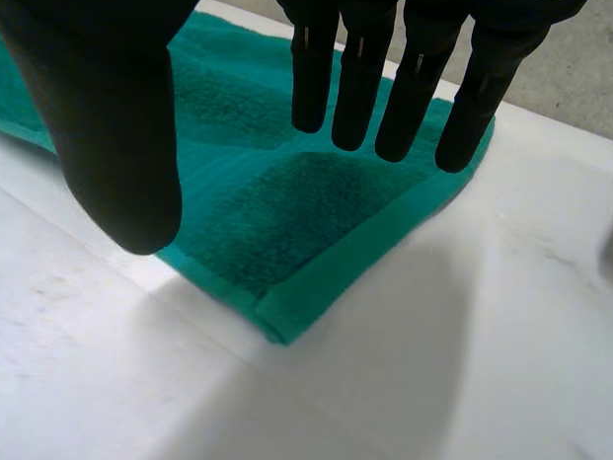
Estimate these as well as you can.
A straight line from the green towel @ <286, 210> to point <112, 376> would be 10.0 centimetres long.
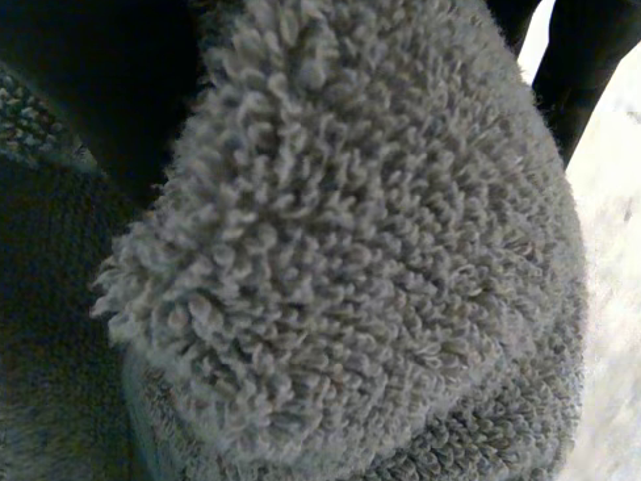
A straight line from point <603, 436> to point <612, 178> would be 27.6 centimetres long.
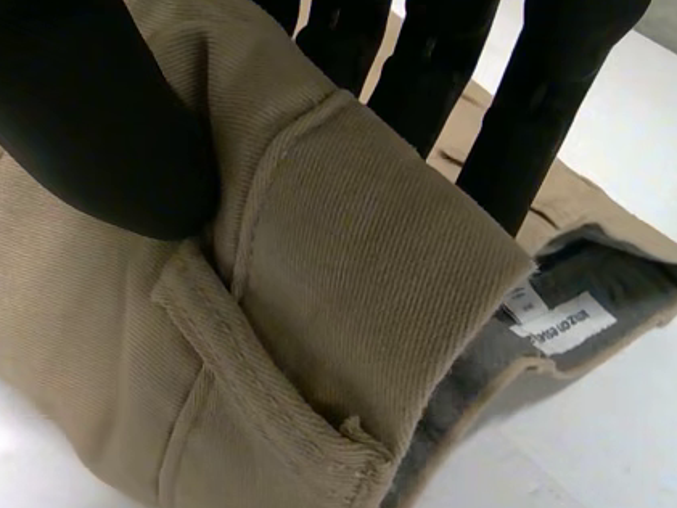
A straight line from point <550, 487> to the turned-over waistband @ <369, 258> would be 14.6 centimetres long.
